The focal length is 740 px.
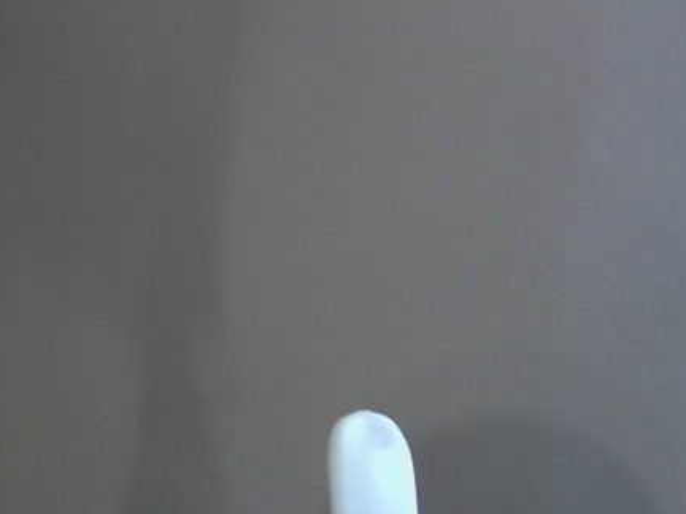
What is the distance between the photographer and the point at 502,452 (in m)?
0.265

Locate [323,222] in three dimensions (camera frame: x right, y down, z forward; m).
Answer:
(-0.007, -0.012, 0.252)

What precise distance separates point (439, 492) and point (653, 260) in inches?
4.48

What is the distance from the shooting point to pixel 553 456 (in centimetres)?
26.8

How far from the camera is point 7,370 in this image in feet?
0.784

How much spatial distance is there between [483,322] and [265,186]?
0.295ft

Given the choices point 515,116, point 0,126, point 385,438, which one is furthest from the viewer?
point 515,116

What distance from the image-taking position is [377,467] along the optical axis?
5.75 inches

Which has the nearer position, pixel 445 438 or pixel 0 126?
pixel 0 126

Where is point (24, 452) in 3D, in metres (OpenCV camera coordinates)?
(-0.105, 0.065, 0.241)

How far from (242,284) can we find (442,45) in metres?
0.108

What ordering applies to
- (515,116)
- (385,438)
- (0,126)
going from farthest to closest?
(515,116) → (0,126) → (385,438)

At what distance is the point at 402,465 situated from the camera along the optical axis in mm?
149

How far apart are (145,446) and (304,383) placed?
0.057m

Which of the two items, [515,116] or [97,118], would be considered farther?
[515,116]

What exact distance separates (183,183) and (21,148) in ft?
0.173

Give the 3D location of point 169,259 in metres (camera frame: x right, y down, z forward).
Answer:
(-0.058, 0.001, 0.245)

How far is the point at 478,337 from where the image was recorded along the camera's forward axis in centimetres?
26.2

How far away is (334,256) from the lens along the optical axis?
0.831 feet

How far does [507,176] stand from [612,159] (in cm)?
4.0

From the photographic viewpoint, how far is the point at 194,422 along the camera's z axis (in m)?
0.248

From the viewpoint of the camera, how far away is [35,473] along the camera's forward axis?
0.793 feet

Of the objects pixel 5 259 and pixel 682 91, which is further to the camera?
pixel 682 91
